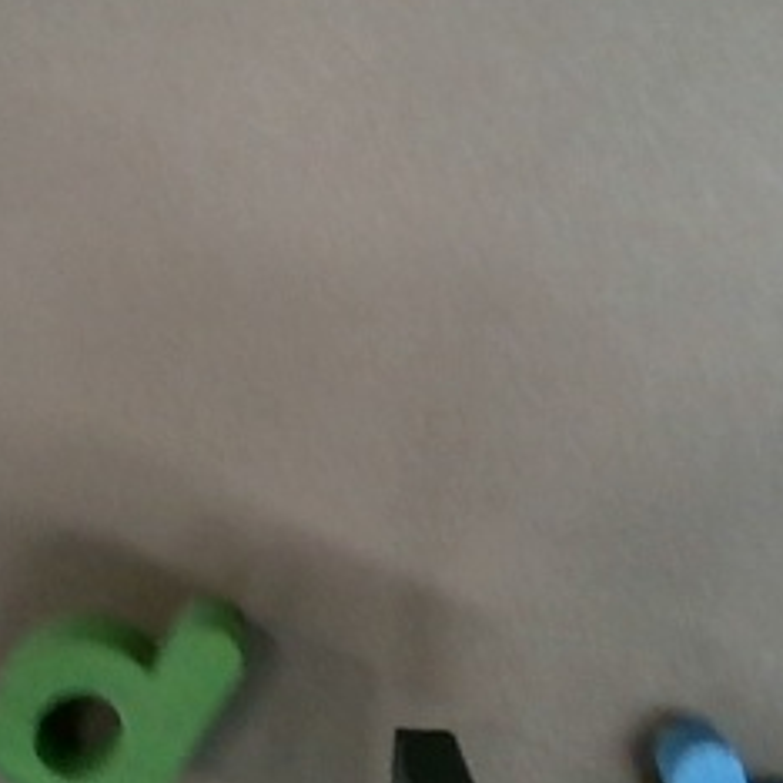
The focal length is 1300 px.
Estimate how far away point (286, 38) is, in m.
0.14
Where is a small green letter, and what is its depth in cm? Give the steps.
Location: (102, 714)
Opposite edges: (26, 636), (199, 745)
Span in the image = √((199 − 26)² + (745 − 636)²) = 204 px
True span ≈ 2.4 cm
Distance from the camera = focal length × true span / span in the image = 1300 × 2.4 / 204 = 15.3 cm
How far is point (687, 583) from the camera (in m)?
0.15
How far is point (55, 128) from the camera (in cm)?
14.7
